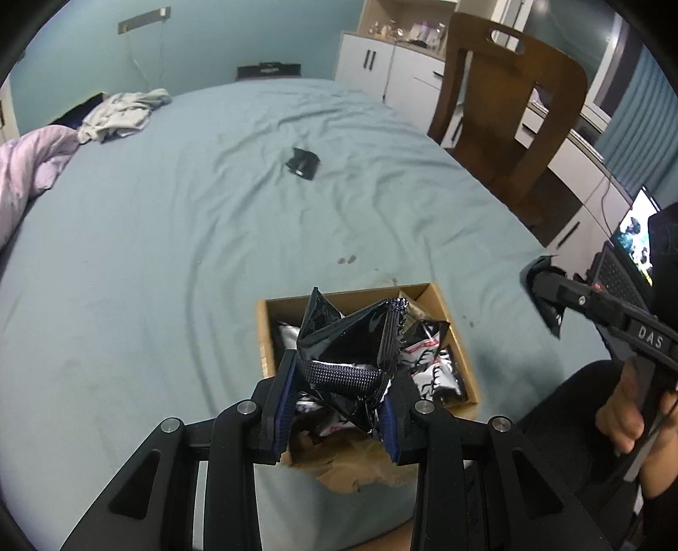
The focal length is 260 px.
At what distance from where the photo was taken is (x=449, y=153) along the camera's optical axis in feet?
2.31

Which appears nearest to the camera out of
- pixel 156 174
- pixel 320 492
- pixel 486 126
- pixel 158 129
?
pixel 320 492

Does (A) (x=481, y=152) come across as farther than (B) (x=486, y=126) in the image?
Yes

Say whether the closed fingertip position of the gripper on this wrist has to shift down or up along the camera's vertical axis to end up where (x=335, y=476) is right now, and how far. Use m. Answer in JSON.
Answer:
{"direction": "down", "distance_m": 0.101}

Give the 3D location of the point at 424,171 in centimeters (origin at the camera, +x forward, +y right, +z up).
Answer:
(49.4, 18.6, 24.9)

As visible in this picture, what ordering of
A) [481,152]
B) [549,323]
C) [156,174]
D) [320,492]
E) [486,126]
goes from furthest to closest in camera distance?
[481,152] > [486,126] > [156,174] > [320,492] > [549,323]

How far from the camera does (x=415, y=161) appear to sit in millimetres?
509

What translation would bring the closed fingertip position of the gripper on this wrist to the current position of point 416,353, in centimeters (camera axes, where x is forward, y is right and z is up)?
(8.0, 6.8, -2.0)

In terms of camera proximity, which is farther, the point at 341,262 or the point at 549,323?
the point at 341,262

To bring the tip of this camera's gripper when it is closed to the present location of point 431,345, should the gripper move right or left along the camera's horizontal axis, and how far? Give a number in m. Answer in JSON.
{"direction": "right", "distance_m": 0.080}

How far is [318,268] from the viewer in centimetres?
32.0

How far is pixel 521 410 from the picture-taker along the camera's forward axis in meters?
0.26

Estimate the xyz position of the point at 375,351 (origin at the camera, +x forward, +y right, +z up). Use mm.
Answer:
(94, 14, -23)

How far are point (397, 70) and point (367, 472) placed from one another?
65.72 inches

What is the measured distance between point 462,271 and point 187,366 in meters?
0.38

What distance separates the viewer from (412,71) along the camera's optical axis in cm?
99.2

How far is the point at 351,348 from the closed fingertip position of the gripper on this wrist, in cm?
4.0

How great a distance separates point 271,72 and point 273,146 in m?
1.36

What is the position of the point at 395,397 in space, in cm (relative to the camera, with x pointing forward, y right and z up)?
(8.4, 2.0, -3.7)

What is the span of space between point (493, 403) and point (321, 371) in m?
0.29

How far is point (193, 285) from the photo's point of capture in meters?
0.27

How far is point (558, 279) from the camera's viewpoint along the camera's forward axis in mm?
129

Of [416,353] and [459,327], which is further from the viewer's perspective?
[459,327]

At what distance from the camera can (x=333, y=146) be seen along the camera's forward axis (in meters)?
0.48

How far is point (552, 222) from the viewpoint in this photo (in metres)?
0.74

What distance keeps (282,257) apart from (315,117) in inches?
17.88

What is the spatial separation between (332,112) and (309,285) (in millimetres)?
555
